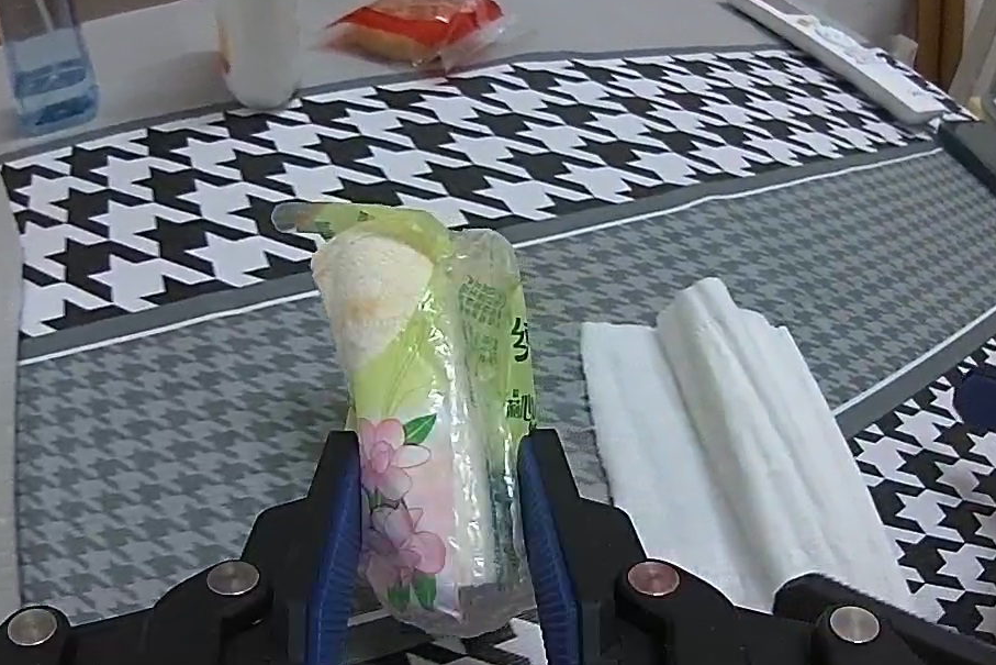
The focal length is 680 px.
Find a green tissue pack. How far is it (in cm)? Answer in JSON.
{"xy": [425, 390], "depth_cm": 11.4}
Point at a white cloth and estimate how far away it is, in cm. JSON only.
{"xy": [732, 445], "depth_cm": 15.7}
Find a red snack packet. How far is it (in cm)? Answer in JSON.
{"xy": [420, 28], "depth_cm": 31.9}
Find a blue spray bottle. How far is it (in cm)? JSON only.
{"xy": [35, 28], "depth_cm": 24.8}
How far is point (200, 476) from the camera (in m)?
0.16
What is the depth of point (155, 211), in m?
0.24
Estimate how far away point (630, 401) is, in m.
0.18
